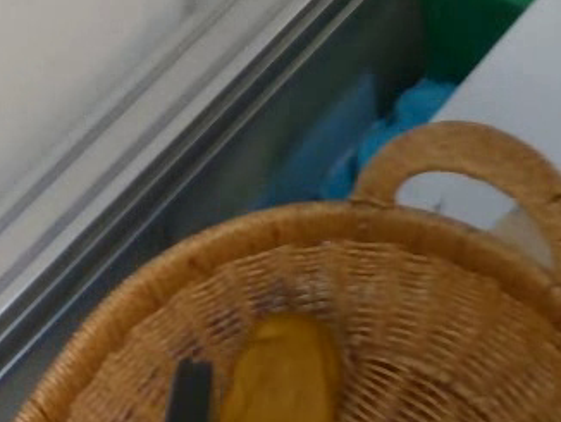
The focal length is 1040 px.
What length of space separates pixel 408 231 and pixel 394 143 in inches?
1.70

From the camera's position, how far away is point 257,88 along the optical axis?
2.241ft

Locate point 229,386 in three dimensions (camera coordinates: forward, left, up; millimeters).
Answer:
(449, 22, -76)

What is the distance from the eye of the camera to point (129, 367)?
0.482 meters

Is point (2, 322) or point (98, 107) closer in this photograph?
point (2, 322)

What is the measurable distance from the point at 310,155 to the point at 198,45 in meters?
0.299

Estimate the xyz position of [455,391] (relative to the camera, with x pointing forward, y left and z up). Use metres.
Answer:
(0.489, -0.081, -0.084)

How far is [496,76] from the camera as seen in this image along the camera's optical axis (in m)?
0.607

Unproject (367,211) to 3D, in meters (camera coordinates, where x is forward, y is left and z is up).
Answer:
(0.464, -0.039, 0.000)

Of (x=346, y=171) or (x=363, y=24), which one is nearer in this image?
(x=363, y=24)

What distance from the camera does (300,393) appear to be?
0.442 metres

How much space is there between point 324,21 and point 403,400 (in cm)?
30.8

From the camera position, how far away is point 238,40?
2.181ft

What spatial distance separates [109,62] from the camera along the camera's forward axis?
0.650m

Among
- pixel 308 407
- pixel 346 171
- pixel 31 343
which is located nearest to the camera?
pixel 308 407

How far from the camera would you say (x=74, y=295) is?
639 mm

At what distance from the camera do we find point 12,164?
2.092 ft

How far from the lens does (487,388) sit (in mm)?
485

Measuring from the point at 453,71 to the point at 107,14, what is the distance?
0.353 metres

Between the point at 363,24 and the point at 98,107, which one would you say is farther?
the point at 363,24

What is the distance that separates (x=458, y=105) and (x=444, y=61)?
0.921 feet

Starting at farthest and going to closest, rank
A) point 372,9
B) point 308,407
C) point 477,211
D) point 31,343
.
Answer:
point 372,9 → point 31,343 → point 477,211 → point 308,407

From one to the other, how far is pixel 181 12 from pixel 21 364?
246mm
